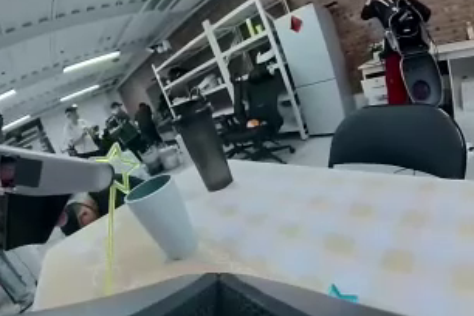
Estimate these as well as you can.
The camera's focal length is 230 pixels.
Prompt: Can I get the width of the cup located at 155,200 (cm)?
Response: 6 cm

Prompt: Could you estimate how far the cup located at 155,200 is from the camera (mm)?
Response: 305 mm

